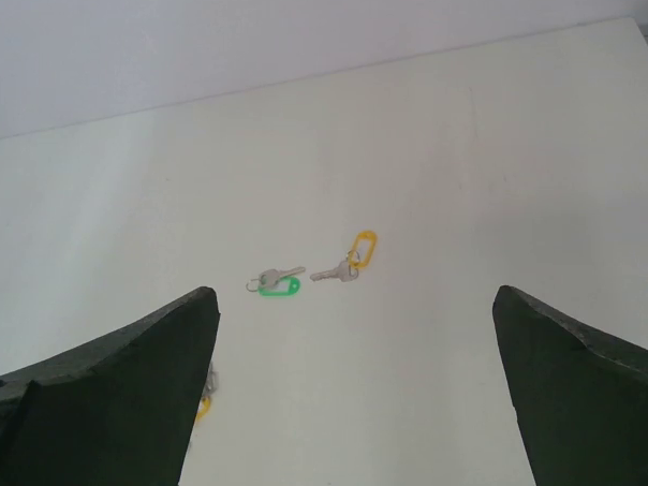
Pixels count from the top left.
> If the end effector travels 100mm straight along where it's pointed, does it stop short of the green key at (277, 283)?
yes
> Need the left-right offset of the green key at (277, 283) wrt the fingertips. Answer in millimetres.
87mm to the left, more or less.
